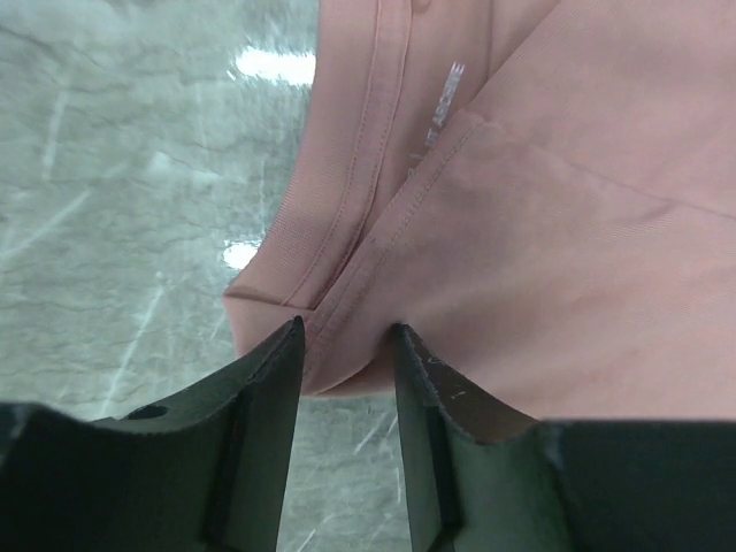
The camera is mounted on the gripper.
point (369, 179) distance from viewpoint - 14.6 centimetres
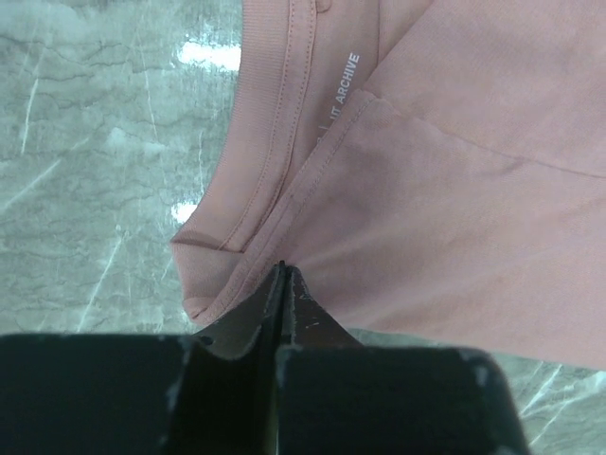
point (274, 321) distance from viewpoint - 9.0 centimetres
